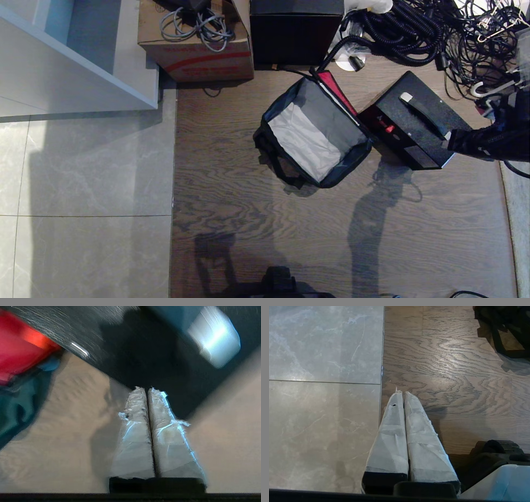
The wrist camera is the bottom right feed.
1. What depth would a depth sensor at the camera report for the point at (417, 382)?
0.588 meters
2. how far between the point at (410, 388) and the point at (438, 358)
0.133 meters
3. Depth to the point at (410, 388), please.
0.584 meters
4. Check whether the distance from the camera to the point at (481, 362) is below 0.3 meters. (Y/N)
N
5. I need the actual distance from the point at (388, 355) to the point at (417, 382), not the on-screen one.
0.132 meters
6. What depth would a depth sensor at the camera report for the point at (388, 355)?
0.582 meters
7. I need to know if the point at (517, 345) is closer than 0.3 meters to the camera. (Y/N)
N
